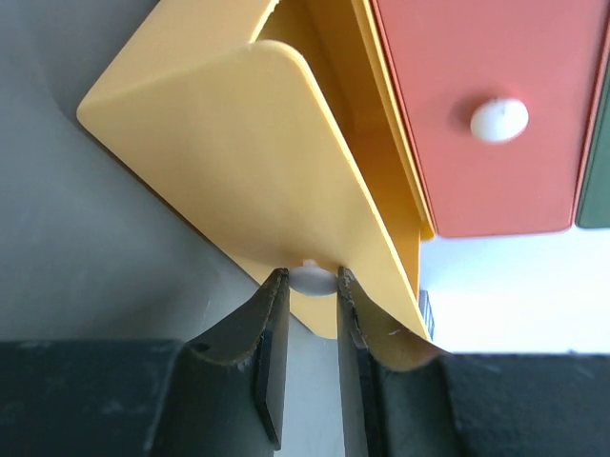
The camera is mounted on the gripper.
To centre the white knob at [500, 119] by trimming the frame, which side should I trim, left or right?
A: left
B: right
A
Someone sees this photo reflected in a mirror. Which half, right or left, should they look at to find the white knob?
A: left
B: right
A
